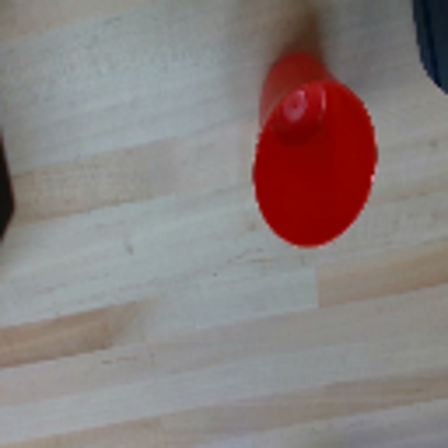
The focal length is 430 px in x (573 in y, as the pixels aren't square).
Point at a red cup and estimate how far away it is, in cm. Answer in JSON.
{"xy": [316, 169], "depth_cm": 32.2}
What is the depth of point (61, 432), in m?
0.445
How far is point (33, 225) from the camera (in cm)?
37.0
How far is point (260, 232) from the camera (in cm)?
37.4
